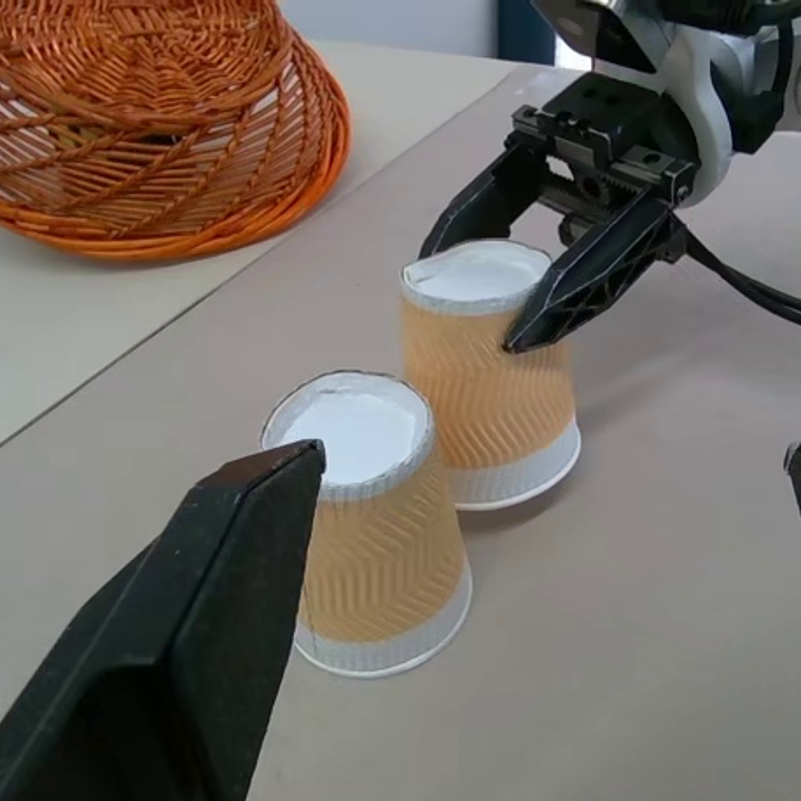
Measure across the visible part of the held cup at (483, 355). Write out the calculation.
Physical size: about 9.9 cm
Edges: (462, 244), (513, 505)
Size in the image = sqrt((513 - 462)^2 + (505 - 244)^2) = 266 px
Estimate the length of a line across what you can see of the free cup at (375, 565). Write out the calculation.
Physical size: about 10.1 cm
Edges: (342, 370), (393, 672)
Size in the image = sqrt((393 - 342)^2 + (672 - 370)^2) = 306 px
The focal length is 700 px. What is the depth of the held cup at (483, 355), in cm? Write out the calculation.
Depth = focal length * physical size / size in the image = 700 * 9.9 / 266 = 26.1 cm
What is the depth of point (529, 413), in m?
0.250
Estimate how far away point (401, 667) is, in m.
0.229
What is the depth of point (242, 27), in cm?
44.7
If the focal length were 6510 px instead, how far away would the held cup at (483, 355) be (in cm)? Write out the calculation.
Depth = focal length * physical size / size in the image = 6510 * 9.9 / 266 = 242.3 cm
